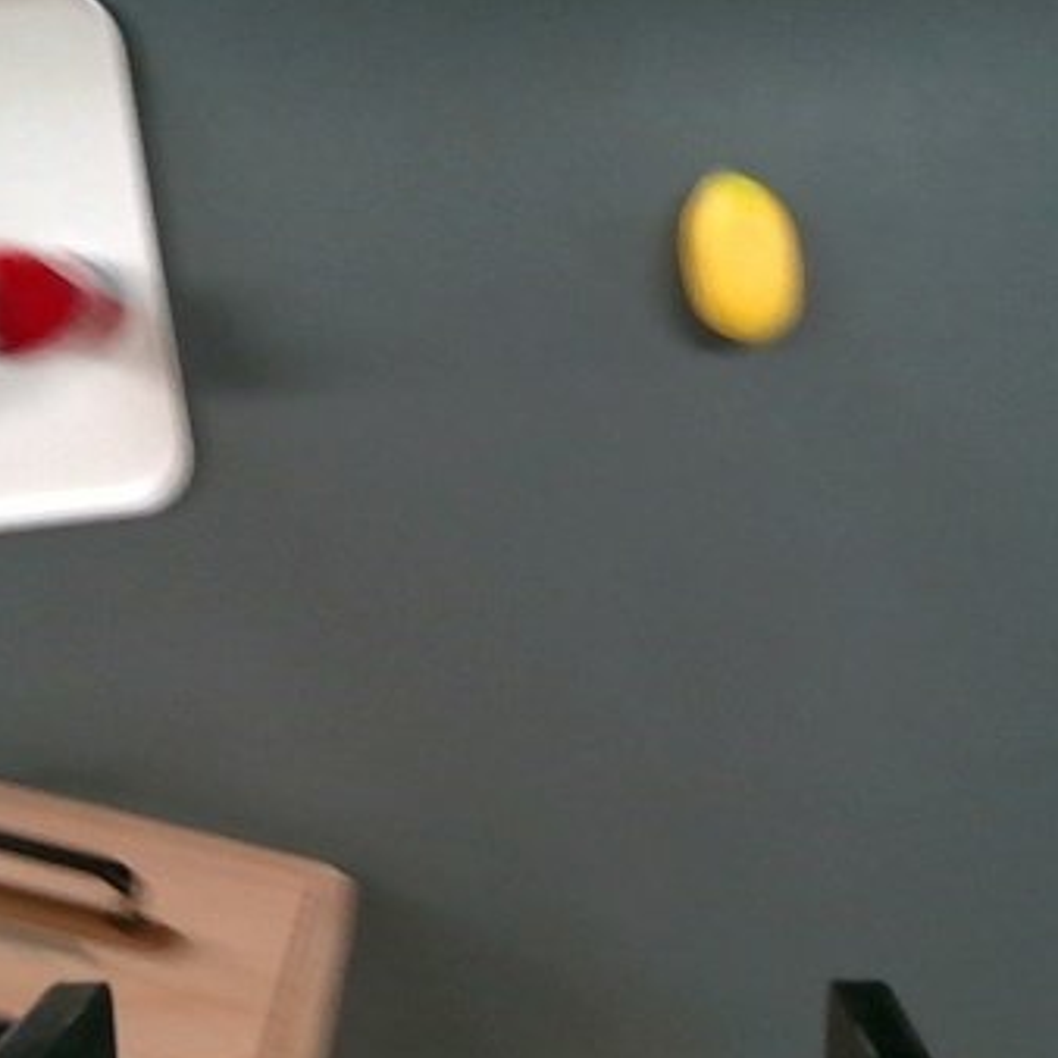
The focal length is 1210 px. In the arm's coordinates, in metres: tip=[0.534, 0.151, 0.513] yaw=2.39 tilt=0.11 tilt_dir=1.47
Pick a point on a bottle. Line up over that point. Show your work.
Bottle: pixel (7, 305)
Going straight down, the gripper lands at: (454, 485)
Offset right in the picture ≈ -0.181 m
Offset up in the picture ≈ 0.099 m
Picture right, in the arm's axes = (cos(yaw), sin(yaw)) = (cos(2.39), sin(2.39)) = (-0.731, 0.683)
Picture up, in the arm's axes = (-sin(yaw), cos(yaw)) = (-0.683, -0.731)
Move = offset right × picture right + offset up × picture up = -0.181 × (-0.731, 0.683) + 0.099 × (-0.683, -0.731) = (0.065, -0.196) m
Goal = tip + move = (0.534, 0.151) + (0.065, -0.196) = (0.599, -0.045) m
Length of the move = √(0.065² + (-0.196)²) = 0.206 m
Already lined up (within 0.02 m)? 0.206 ≥ 0.02, so no
